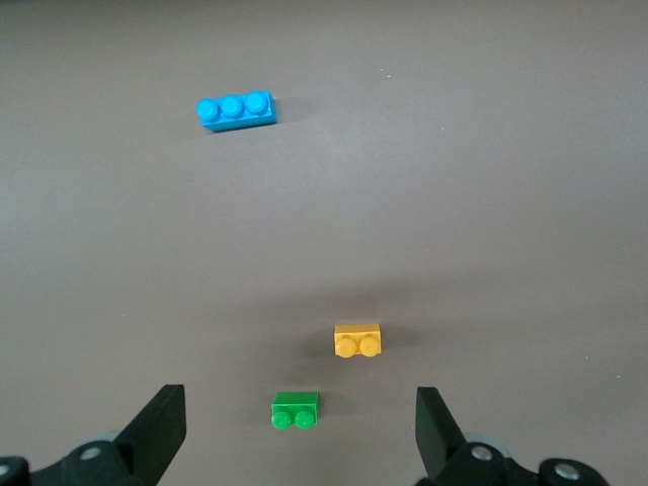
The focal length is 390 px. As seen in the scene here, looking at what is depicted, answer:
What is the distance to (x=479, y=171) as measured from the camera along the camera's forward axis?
1.751ft

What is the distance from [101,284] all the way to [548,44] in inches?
27.75

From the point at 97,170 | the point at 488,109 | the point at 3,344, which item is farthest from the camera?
the point at 3,344

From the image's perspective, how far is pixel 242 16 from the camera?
52.1 centimetres

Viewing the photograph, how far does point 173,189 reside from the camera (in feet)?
1.821

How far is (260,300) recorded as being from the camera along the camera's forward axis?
1.872ft

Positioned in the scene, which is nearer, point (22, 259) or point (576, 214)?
point (576, 214)

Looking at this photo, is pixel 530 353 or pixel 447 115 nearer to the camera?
pixel 447 115

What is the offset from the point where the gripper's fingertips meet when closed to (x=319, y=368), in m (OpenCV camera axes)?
(-0.001, 0.116, 0.416)

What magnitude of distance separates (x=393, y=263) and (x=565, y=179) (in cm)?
25.9

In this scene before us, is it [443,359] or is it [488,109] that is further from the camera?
[443,359]

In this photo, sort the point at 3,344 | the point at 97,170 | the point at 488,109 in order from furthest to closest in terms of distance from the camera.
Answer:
the point at 3,344, the point at 97,170, the point at 488,109

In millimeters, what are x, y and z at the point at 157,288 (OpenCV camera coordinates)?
(-250, 60, 575)

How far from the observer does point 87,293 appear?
0.581 m

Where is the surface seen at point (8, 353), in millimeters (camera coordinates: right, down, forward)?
(-491, 164, 600)

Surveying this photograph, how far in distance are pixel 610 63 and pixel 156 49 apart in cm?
60.4

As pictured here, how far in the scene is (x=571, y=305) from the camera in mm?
551

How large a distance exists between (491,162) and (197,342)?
49.2 cm

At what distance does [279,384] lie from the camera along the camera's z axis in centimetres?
58.6

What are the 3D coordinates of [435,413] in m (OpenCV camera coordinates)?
(0.035, 0.054, 0.126)

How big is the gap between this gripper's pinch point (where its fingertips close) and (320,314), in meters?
0.407

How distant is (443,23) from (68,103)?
1.726 ft

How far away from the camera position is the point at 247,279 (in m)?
0.568

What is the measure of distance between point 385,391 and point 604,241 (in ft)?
1.226

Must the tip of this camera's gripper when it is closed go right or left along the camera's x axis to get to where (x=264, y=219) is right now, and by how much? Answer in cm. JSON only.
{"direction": "left", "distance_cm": 7.8}

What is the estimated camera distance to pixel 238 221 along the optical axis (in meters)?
0.557

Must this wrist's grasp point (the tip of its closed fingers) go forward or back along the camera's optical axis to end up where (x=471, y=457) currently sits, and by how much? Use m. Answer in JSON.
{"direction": "back", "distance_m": 0.061}
